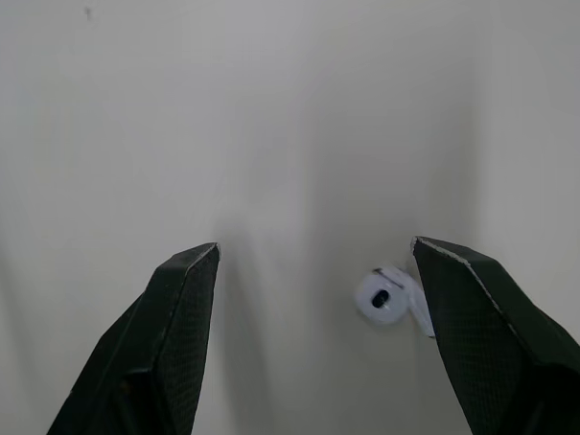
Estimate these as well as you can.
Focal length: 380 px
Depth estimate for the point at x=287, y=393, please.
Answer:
Close to 12.7 cm.
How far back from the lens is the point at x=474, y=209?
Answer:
Estimated at 11.3 cm.
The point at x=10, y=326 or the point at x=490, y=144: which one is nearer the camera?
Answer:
the point at x=490, y=144
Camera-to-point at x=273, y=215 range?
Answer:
I'd say 11.8 cm.
